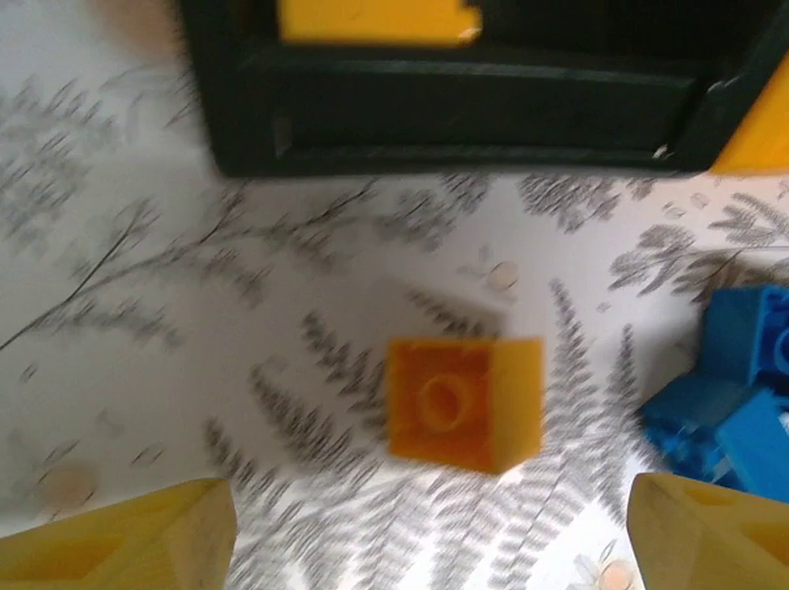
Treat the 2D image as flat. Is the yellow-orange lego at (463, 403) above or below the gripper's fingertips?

above

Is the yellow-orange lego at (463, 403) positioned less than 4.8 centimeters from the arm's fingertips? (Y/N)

Y

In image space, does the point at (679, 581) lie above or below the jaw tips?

below

